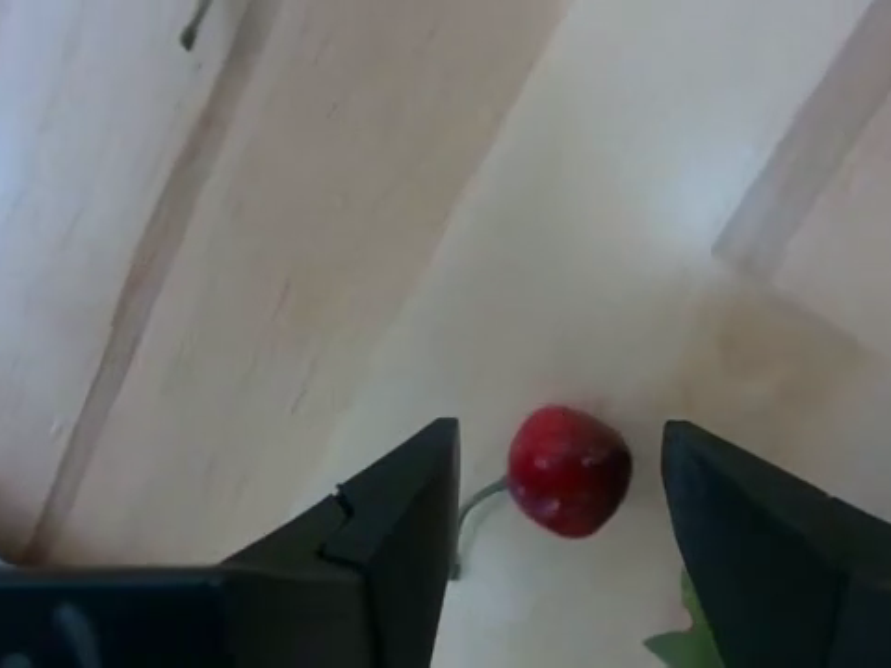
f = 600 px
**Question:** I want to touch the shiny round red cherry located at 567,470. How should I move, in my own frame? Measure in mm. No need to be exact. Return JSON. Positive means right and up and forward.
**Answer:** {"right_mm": 0, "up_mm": -3, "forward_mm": -5}

